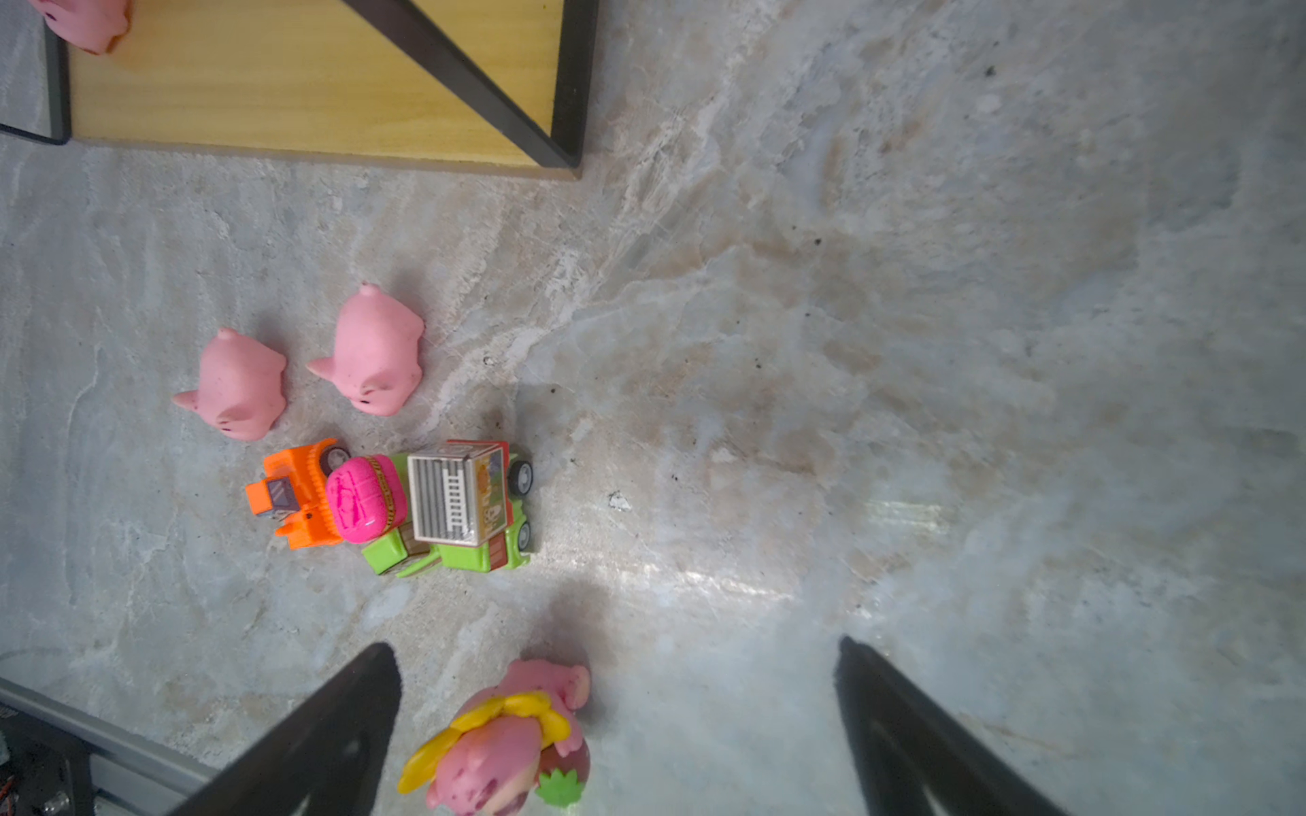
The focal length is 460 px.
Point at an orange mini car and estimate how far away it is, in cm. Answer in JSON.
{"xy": [288, 494], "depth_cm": 19.2}
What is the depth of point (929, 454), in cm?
14.3
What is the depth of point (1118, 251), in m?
0.124
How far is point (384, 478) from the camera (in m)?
0.176
